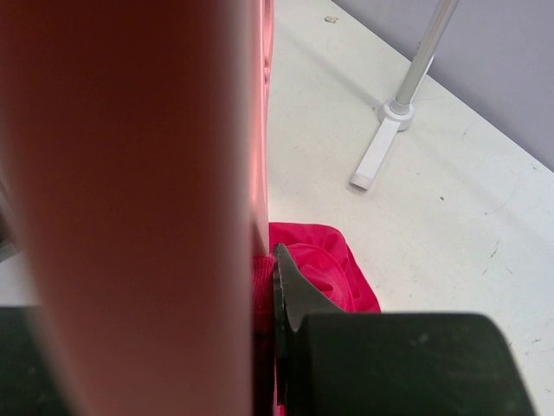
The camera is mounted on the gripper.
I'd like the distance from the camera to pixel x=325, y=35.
about 71 cm
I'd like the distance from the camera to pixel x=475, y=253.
about 51 cm
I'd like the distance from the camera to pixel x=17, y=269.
about 43 cm
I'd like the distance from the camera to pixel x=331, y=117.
about 61 cm
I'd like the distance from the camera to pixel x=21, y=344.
about 3 cm
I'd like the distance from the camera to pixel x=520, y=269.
about 50 cm
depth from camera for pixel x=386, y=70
about 68 cm
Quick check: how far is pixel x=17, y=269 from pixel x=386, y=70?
about 71 cm
